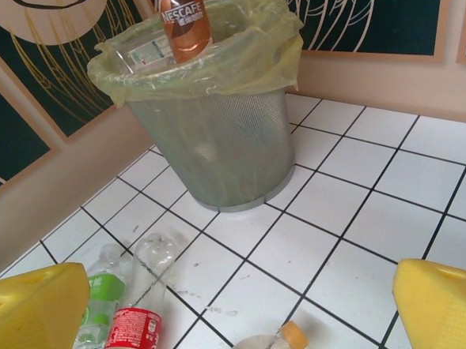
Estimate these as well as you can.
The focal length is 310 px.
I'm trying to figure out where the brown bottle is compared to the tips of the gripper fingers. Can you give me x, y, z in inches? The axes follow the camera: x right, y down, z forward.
(-2.1, -7.4, 10.0)

